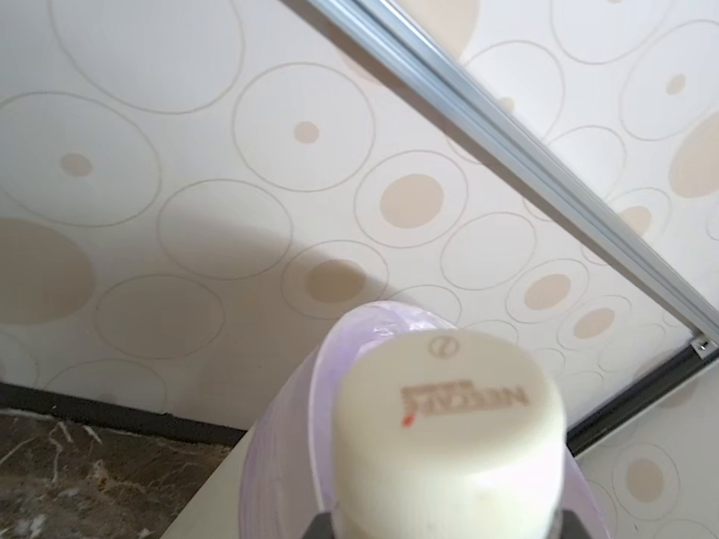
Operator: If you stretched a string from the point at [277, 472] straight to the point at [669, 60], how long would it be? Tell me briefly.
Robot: Roughly 41 centimeters.
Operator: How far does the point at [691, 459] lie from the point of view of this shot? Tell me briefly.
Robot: 66 centimeters or so.
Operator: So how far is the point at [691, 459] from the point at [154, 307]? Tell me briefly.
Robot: 72 centimeters or so.
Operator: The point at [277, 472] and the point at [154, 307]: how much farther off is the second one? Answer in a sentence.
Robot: The point at [154, 307] sits 24 centimeters further back.
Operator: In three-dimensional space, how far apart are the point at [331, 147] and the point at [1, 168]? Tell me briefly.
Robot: 22 centimeters or so.
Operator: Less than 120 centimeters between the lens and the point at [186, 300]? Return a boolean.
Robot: true
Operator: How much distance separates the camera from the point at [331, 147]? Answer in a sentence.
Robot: It's roughly 40 centimeters from the lens.
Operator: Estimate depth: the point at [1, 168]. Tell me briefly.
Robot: Approximately 38 centimeters.
